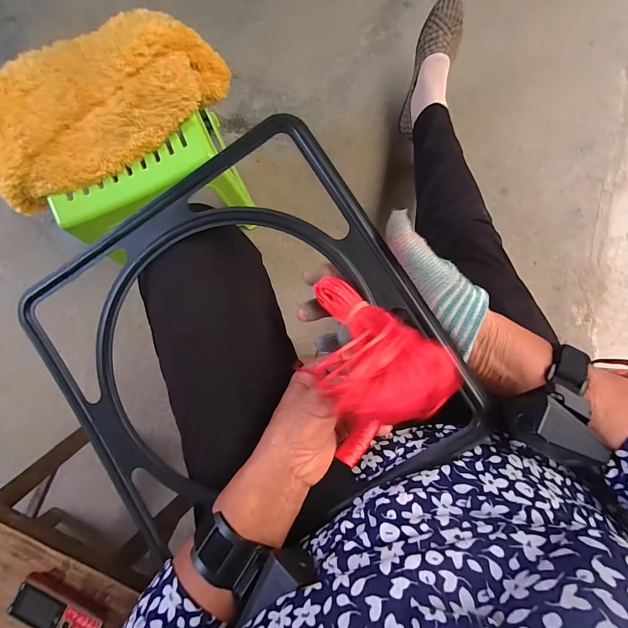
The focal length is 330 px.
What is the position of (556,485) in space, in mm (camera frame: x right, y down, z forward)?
(191, 136, 263)

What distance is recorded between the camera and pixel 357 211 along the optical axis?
0.286m

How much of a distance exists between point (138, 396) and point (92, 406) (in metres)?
0.208

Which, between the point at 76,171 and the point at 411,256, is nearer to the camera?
the point at 411,256

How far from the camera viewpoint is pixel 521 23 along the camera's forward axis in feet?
2.754

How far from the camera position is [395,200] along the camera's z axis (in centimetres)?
79.0

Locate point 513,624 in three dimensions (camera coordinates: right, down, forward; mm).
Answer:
(93, 145, 154)

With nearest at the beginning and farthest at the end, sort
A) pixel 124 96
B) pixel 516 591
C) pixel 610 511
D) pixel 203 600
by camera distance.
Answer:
pixel 516 591 → pixel 203 600 → pixel 610 511 → pixel 124 96

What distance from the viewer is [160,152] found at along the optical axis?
532 mm

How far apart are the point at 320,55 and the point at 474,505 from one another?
3.187 feet

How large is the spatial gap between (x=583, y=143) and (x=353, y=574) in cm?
103.1

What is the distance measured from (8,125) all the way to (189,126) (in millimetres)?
261

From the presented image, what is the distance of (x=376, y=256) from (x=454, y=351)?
0.335 ft

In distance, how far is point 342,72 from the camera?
820mm

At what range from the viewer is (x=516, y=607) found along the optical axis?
161mm

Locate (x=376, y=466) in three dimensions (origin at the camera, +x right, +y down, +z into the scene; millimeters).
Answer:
(54, 135, 289)

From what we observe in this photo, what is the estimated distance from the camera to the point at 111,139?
503 mm

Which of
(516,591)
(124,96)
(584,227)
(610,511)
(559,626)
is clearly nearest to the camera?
(559,626)

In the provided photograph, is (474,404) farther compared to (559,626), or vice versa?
(474,404)

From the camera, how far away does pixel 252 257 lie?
369 mm

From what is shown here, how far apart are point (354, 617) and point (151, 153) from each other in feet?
2.039

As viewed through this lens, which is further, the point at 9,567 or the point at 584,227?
the point at 584,227

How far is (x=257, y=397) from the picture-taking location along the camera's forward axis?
326mm
